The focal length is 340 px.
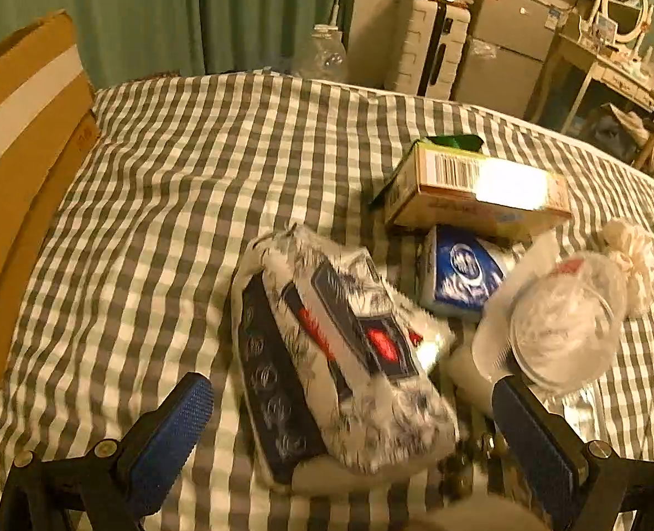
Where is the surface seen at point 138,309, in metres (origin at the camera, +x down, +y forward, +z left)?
(0.026, 0.185, 0.116)

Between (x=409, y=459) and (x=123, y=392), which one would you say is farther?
(x=123, y=392)

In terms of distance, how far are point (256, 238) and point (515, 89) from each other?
168.0cm

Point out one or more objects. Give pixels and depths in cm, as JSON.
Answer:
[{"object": "white patterned tissue pack", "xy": [337, 349], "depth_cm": 12.7}, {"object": "grey checked cloth", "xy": [198, 167], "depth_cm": 25.2}]

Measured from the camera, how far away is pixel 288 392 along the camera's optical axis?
13.4cm

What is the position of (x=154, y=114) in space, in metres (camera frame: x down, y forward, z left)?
(-0.154, 0.291, 0.178)

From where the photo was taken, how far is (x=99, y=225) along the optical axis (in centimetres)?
22.3

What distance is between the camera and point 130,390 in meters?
0.157

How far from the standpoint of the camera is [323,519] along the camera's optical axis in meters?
0.128

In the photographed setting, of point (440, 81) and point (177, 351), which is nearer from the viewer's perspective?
point (177, 351)

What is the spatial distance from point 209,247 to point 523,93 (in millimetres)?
1736

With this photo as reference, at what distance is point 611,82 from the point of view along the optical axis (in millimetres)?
1039

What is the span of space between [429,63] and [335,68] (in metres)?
0.426

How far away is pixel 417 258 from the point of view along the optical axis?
0.213 metres

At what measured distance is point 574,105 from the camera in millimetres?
1245

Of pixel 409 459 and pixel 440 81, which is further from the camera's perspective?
pixel 440 81

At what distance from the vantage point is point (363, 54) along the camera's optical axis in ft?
5.304

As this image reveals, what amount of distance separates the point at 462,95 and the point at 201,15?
58.48 inches
